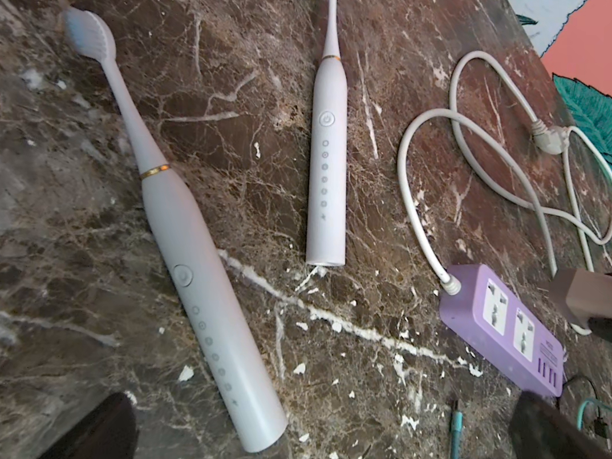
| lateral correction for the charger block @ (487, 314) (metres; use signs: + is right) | +0.134 |
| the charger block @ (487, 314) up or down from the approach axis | down |
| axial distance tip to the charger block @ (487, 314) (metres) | 0.171 |
